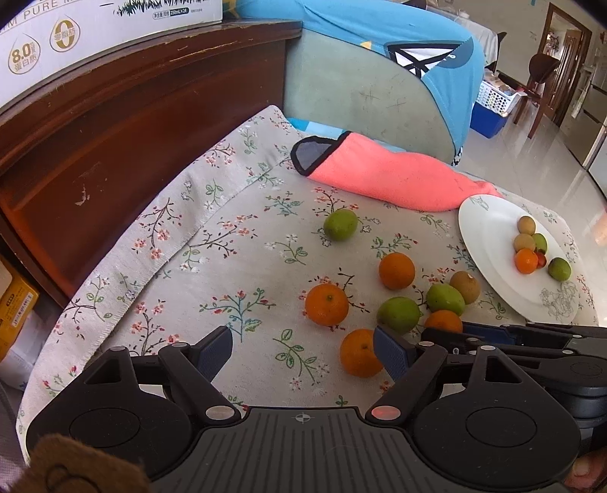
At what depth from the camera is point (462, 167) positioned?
1086 mm

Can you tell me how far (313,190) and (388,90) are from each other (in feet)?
0.776

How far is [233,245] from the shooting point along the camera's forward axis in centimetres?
26.0

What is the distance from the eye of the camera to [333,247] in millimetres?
266

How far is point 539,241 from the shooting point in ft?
0.901

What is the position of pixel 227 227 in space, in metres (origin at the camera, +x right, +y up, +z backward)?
(-0.076, 0.036, -0.276)

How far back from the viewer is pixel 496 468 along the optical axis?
1.40 inches

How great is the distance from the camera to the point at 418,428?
5.3 cm

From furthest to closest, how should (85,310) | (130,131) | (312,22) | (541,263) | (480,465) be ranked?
(312,22) > (541,263) > (130,131) > (85,310) > (480,465)

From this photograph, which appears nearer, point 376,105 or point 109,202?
point 109,202

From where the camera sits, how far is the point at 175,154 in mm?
263

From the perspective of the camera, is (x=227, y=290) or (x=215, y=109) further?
(x=215, y=109)

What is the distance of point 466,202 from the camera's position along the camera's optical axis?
0.313m

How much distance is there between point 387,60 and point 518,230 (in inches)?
12.54

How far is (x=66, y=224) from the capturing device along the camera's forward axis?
0.171 meters

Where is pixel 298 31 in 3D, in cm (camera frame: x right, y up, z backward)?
(-1.0, 37.2, -34.4)

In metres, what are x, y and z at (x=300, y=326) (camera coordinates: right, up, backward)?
(-0.003, -0.048, -0.214)

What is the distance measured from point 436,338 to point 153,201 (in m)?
0.273

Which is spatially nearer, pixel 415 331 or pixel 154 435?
pixel 154 435

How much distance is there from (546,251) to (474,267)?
16.3cm

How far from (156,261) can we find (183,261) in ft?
0.085

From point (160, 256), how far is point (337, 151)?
228 millimetres

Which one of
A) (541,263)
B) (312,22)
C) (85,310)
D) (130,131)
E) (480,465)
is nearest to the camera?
(480,465)
